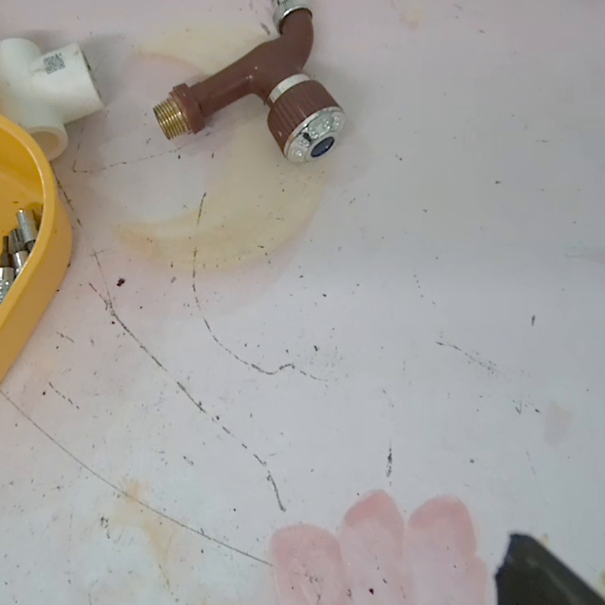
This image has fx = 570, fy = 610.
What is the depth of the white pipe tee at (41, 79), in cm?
31.0
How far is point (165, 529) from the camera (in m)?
0.285
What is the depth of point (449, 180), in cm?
32.2
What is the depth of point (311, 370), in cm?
30.0
